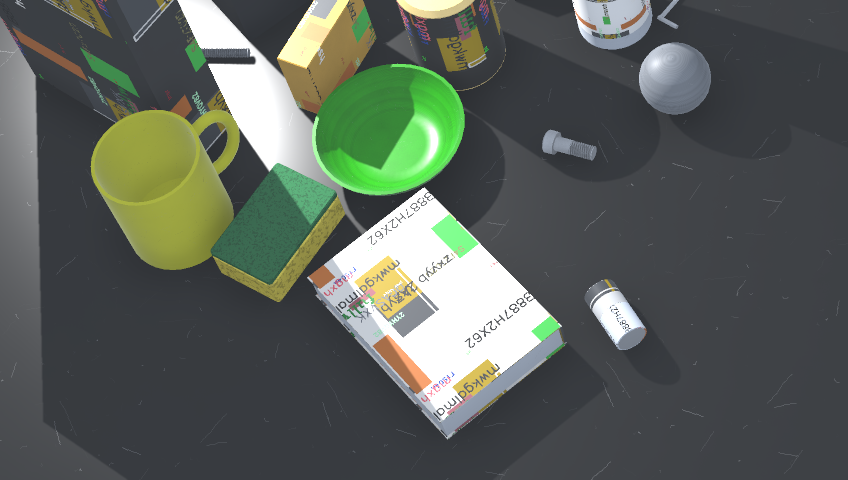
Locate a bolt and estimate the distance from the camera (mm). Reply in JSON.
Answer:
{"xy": [566, 146], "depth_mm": 1847}

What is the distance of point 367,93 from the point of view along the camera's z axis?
1910 millimetres

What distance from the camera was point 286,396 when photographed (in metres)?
1.798

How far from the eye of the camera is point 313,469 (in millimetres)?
1761

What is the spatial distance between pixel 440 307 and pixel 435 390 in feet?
0.232

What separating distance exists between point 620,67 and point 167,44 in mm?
368

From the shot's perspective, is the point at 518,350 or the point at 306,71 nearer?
the point at 518,350

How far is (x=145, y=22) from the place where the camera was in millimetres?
1780

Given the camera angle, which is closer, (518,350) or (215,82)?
(518,350)

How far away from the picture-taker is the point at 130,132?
1851 mm

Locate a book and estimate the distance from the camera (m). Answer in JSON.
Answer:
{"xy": [437, 312], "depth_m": 1.775}

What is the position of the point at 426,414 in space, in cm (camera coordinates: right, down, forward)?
(0.2, 13.2, 176.5)

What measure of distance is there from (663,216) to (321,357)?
0.945ft

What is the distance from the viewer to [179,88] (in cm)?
185.7

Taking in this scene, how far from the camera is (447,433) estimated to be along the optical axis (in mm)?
1750

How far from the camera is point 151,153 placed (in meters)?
1.882

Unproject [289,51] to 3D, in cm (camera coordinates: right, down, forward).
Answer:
(-10.8, -15.2, 187.6)

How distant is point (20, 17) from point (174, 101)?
0.153 meters
